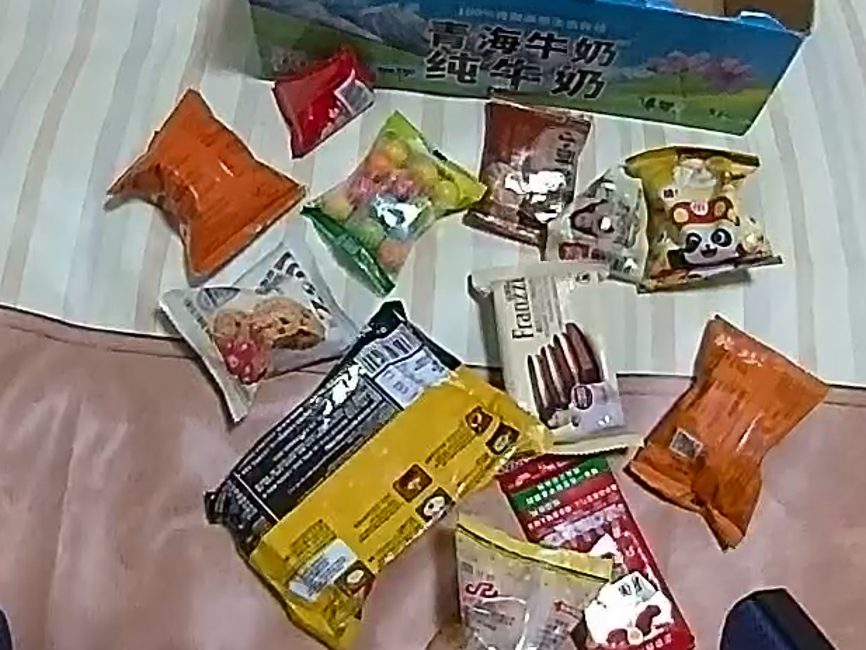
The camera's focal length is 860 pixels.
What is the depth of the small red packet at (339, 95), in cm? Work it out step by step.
True size ≈ 5.6 cm
Opposite edges: (283, 119), (371, 82)
Size in pixels = sqrt((371 - 283)^2 + (119 - 82)^2) = 95 px
Depth = focal length * true size / size in pixels = 860 * 5.6 / 95 = 50.7 cm
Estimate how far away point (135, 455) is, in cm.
44.6
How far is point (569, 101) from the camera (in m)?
0.50
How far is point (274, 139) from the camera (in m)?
0.50
